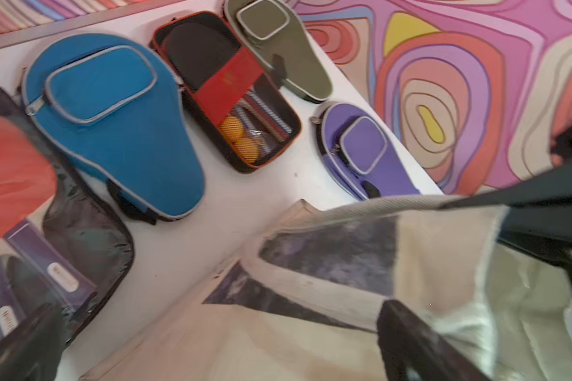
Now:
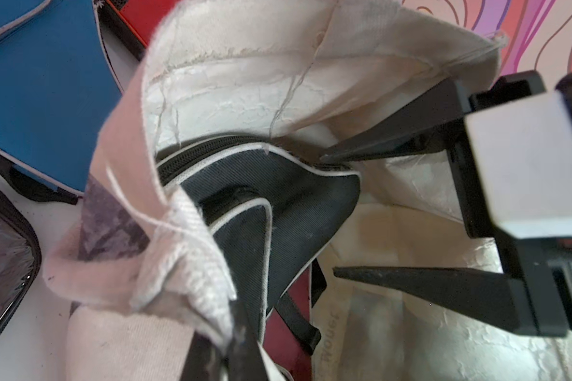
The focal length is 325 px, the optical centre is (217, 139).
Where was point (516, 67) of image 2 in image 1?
[507, 155]
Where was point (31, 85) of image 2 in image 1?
[136, 137]
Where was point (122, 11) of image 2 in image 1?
[195, 95]
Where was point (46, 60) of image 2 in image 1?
[146, 122]
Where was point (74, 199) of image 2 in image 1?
[154, 220]
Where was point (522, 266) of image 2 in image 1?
moved
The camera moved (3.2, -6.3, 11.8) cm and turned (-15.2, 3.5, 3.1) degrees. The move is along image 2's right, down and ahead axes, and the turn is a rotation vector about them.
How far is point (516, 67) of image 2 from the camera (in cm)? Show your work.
Same point in image 1: (507, 155)
Lens distortion: small
Without the rotation = (507, 155) rotated by (15.2, -3.5, -3.1) degrees = (479, 54)
Parallax in x = 479 - 516 = -37 px
Pixels from centre = 479 - 217 = 262 px
Depth = (focal length * move right - pixels from centre * move ahead) / parallax = (325 * 3.2 - 262 * 11.8) / (-37) = (1040 - 3091.6) / (-37) = -2051.6 / (-37) = 55.4 cm
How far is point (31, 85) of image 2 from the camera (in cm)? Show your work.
Same point in image 1: (136, 137)
Lens distortion: small
Without the rotation = (136, 137) rotated by (15.2, -3.5, -3.1) degrees = (109, 53)
Parallax in x = 109 - 31 = 78 px
Pixels from centre = 109 - 217 = -108 px
Depth = (focal length * move right - pixels from centre * move ahead) / parallax = (325 * 3.2 - (-108) * 11.8) / 78 = (1040 - (-1274.4)) / 78 = 2314.4 / 78 = 29.7 cm
